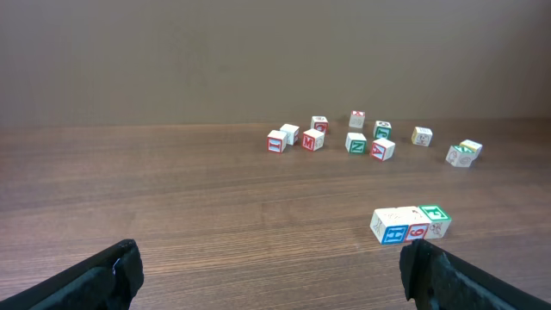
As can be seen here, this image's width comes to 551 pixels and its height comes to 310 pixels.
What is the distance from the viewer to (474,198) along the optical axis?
434mm

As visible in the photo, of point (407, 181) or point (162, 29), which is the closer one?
point (407, 181)

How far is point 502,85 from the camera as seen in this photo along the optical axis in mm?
722

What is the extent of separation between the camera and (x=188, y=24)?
1.681 ft

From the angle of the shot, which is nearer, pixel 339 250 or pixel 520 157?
pixel 339 250

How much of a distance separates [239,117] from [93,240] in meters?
0.381

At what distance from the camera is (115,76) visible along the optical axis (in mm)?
533

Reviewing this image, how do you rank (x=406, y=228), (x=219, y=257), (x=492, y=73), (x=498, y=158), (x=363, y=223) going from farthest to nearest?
(x=492, y=73) > (x=498, y=158) > (x=363, y=223) > (x=406, y=228) > (x=219, y=257)

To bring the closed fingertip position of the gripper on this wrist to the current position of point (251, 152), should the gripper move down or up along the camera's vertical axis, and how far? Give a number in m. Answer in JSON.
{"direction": "up", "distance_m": 0.039}

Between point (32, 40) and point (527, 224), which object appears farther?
point (32, 40)

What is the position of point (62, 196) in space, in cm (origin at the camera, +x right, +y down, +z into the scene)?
(-29.4, 5.7, 38.0)

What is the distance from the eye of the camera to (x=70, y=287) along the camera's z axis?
0.212 ft

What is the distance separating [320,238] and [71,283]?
0.305 meters

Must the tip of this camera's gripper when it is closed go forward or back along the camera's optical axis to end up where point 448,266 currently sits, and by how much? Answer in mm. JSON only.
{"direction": "back", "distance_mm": 20}

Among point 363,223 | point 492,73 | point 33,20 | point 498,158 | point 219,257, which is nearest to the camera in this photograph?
point 219,257

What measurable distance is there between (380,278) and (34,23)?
0.650m

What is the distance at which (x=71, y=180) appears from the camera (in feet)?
1.351

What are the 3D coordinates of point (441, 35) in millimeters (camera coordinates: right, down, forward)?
(369, -268, 619)

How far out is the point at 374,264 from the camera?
12.31 inches

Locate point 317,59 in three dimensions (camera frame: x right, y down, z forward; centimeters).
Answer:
(8.7, -20.3, 59.4)

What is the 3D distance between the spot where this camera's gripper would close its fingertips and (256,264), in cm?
22.6

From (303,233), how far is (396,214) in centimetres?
11.7

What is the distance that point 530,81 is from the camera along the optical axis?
2.397 feet

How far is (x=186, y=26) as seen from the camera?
20.21 inches

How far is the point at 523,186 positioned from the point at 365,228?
1.081 ft

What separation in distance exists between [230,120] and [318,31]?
262 millimetres

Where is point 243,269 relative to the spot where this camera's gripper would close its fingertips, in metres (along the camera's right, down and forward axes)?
(-0.034, 0.088, 0.202)
